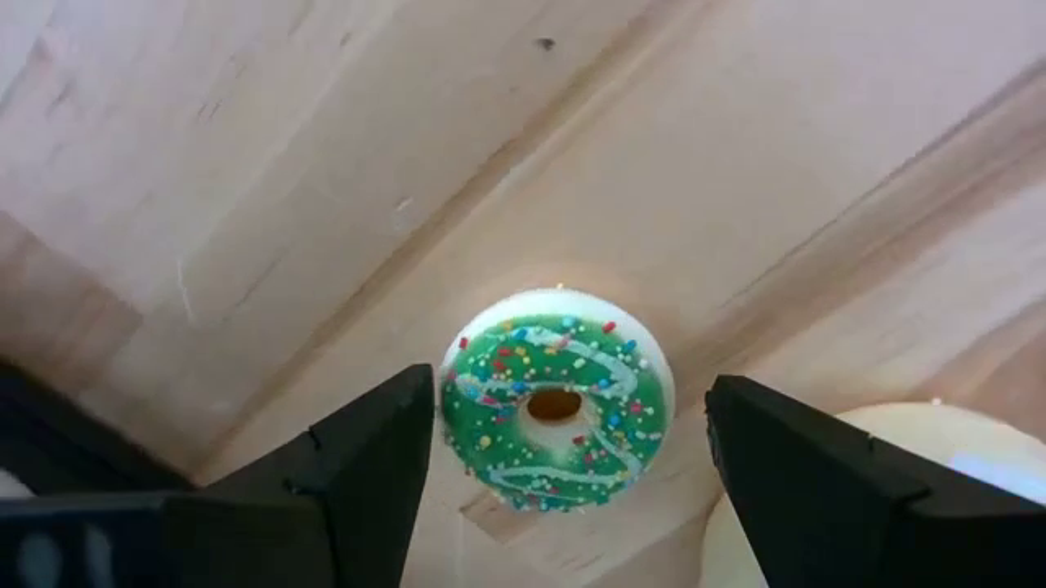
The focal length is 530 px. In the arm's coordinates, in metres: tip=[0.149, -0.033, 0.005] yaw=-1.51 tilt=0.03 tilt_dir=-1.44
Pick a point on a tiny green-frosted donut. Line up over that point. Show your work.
Tiny green-frosted donut: pixel (556, 400)
Spot straight below the gripper: (576, 391)
Gap right in the image ≈ -0.003 m
Gap up in the image ≈ -0.007 m
Image right, in the arm's axes = (cos(yaw), sin(yaw)) = (cos(-1.51), sin(-1.51)) = (0.061, -0.998)
Image up, in the arm's axes = (-sin(yaw), cos(yaw)) = (0.998, 0.061)
Move = gap right × image right + gap up × image up = -0.003 × (0.061, -0.998) + (-0.007) × (0.998, 0.061) = (-0.007, 0.003) m
Goal = tip + move = (0.149, -0.033) + (-0.007, 0.003) = (0.142, -0.030) m
Distance to move = √((-0.007)² + 0.003²) = 0.008 m
Lined up before moving (within 0.02 m)? 0.008 < 0.02, so yes
